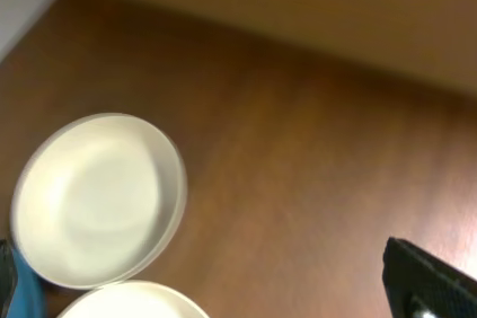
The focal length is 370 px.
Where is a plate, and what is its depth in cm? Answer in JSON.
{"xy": [99, 196], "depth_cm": 45.4}
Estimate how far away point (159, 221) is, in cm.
42.3
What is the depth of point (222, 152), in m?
0.448
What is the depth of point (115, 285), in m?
0.363
